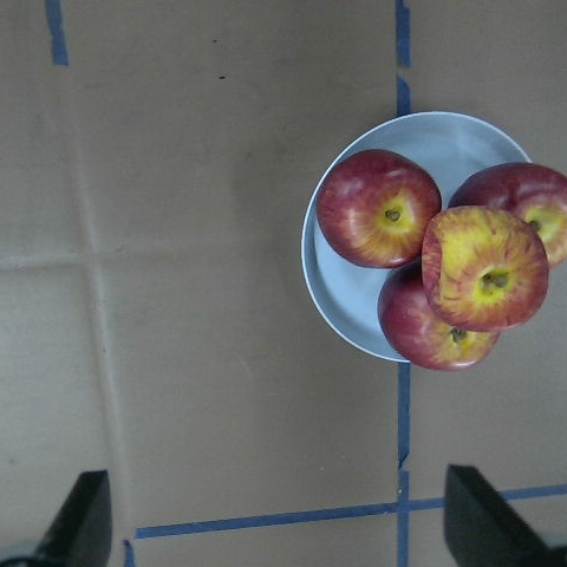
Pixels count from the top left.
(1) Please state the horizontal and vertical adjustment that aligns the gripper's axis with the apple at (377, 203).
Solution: right: 3.0in / up: 3.6in
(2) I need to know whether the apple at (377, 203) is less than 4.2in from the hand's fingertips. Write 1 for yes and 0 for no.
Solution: 0
